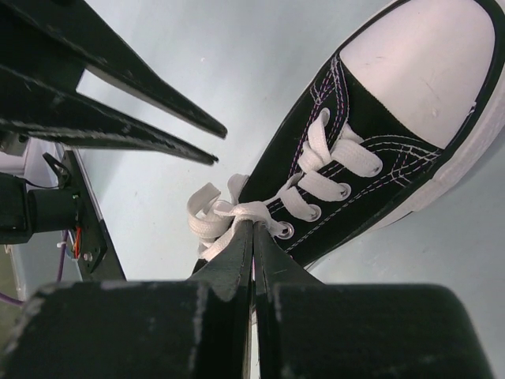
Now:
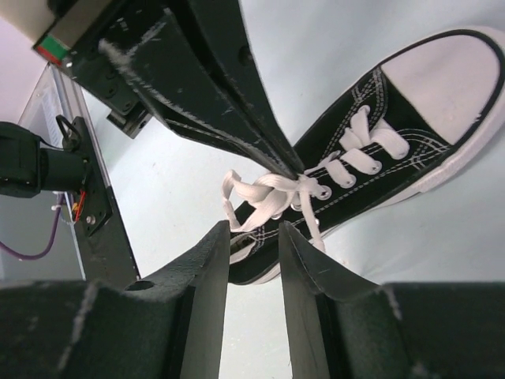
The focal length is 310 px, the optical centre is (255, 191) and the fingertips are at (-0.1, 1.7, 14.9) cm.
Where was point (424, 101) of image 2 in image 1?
[394, 95]
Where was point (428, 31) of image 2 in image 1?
out of view
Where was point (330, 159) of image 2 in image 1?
[288, 186]
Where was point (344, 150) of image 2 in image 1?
[303, 172]
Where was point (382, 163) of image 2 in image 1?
[350, 185]
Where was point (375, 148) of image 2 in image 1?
[336, 167]
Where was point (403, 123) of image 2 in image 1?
[371, 128]
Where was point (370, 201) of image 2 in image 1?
[350, 230]
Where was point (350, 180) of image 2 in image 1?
[313, 212]
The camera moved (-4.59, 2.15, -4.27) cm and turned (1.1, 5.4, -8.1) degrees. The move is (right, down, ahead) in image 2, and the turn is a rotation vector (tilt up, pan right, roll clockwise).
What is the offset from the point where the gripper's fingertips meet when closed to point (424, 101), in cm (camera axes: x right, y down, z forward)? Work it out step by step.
In image 1: (394, 95)
Lens distortion: small
Without the rotation = (394, 95) rotated by (-1.1, -5.4, 8.1) degrees = (371, 123)
Disparity in x = 371 - 424 = -53 px
Pixels from centre = 371 - 255 = 116 px
Depth = (focal length * move right - pixels from centre * move ahead) / disparity = (310 * (-4.59) - 116 * (-4.27)) / (-53) = (-1422.9 - (-495.32)) / (-53) = -927.58 / (-53) = 17.5 cm
Right of the camera ≈ 9.7 cm
Down from the camera ≈ -5.1 cm
From the fingertips = (right, down, depth) - fingertips = (9.7, -5.1, 17.5) - (-0.1, 1.7, 14.9) = (9.8, -6.8, 2.6) cm
If I closed now, would that point be between the fingertips? no
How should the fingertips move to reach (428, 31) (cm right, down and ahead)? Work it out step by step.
In image 1: out of view, so can't triangulate
Depth by eye ≈ 21.6 cm
Right of the camera ≈ 12.3 cm
Down from the camera ≈ -11.3 cm
From the fingertips = (right, down, depth) - fingertips = (12.3, -11.3, 21.6) - (-0.1, 1.7, 14.9) = (12.4, -13.0, 6.7) cm
If I closed now, would that point be between the fingertips? no
